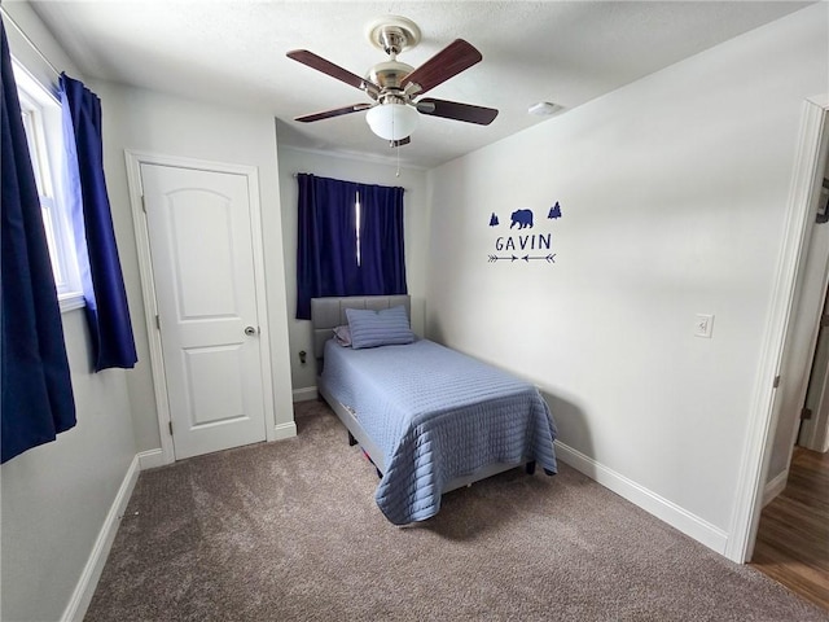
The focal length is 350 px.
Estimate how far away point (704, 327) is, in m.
1.781
